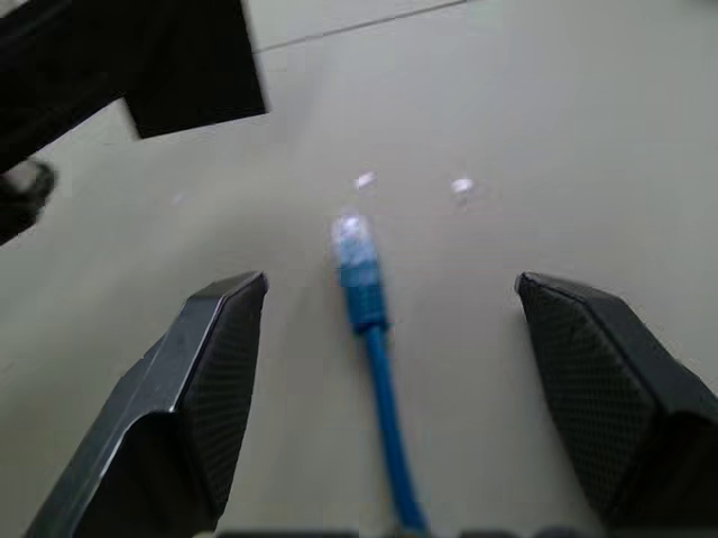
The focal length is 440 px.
What depth would a depth sensor at the camera report for the spot at pixel x=620, y=381? Answer: approx. 6.3 cm
What depth would a depth sensor at the camera report for the spot at pixel x=196, y=488? Answer: approx. 6.2 cm
What depth would a depth sensor at the camera report for the spot at pixel x=413, y=503? Answer: approx. 8.1 cm
What depth would a depth sensor at the camera report for the spot at pixel x=616, y=322? Answer: approx. 6.9 cm
What depth would a depth sensor at the camera report for the spot at pixel x=373, y=485? Answer: approx. 8.8 cm
